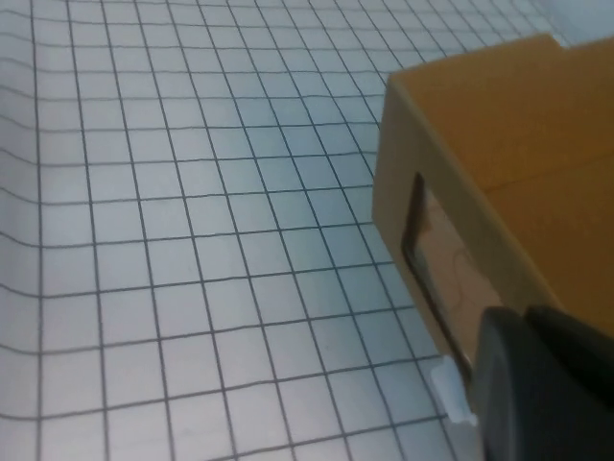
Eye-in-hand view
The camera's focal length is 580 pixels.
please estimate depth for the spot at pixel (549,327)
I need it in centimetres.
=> 10.3 centimetres from the camera.
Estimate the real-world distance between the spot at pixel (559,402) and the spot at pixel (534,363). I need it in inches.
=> Best guess: 0.4 inches.
